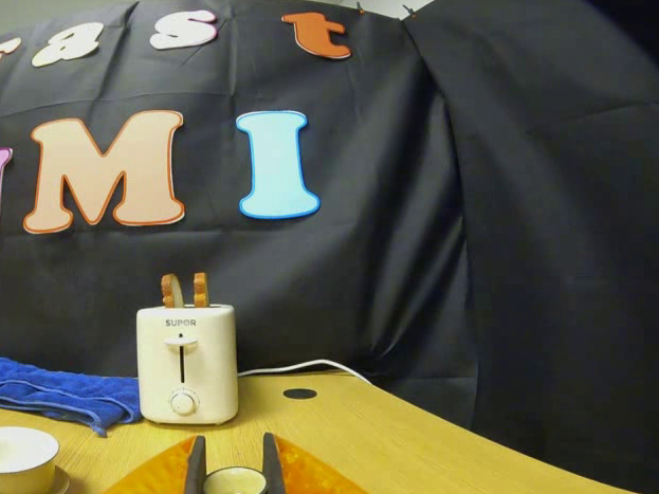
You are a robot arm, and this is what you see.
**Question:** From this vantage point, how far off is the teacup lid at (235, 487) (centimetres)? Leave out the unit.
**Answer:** 9.3

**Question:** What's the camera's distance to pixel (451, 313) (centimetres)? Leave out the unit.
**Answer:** 70.9

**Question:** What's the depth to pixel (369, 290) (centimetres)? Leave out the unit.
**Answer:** 70.1

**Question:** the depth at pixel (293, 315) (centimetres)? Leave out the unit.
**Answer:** 67.0

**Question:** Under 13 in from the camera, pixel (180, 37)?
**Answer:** No

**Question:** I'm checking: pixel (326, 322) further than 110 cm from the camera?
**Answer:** No

